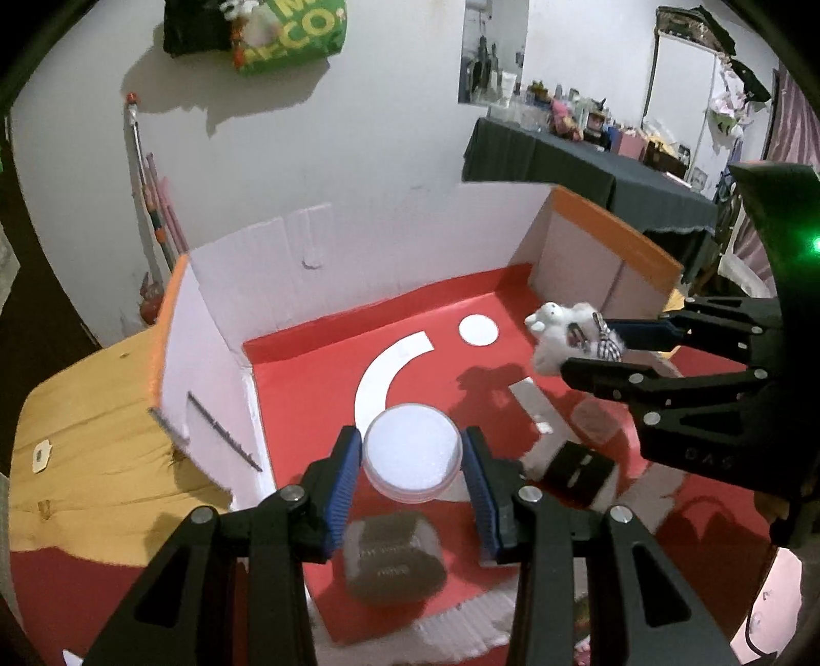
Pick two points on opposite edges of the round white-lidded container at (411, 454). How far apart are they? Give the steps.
True size ≈ 4.0 cm
Edges: (411, 402), (417, 504)
Apparent size = √((417 - 411)² + (504 - 402)²) = 102 px
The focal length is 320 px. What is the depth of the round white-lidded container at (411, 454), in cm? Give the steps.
Depth = focal length · true size / apparent size = 320 · 4.0 / 102 = 12.5 cm
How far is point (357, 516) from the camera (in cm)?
15.7
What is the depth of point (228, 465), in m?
0.128
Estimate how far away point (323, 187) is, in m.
0.976
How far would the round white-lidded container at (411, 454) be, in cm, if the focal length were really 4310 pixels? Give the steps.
Depth = focal length · true size / apparent size = 4310 · 4.0 / 102 = 169.0 cm
